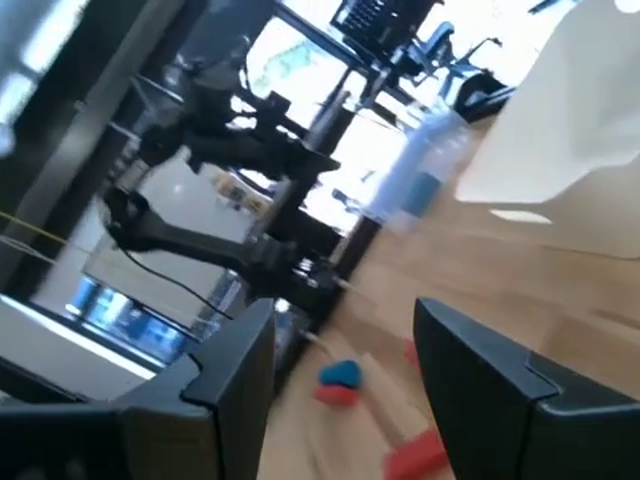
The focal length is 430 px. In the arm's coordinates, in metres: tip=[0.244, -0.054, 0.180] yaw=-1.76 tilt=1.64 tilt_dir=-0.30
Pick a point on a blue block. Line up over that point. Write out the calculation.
Blue block: pixel (343, 374)
Spot straight below the gripper: right of the image
Offset right in the image ~ -0.177 m
Offset up in the image ~ 0.368 m
Image right, in the arm's axes = (cos(yaw), sin(yaw)) = (cos(-1.76), sin(-1.76)) = (-0.188, -0.982)
Image up, in the arm's axes = (-sin(yaw), cos(yaw)) = (0.982, -0.188)
Move = offset right * image right + offset up * image up = -0.177 * (-0.188, -0.982) + 0.368 * (0.982, -0.188) = (0.395, 0.105) m
Goal = tip + move = (0.244, -0.054) + (0.395, 0.105) = (0.639, 0.051) m
Distance to move = sqrt(0.395**2 + 0.105**2) = 0.409 m
Lined up to begin with (within 0.02 m)? 0.409 >= 0.02, so no
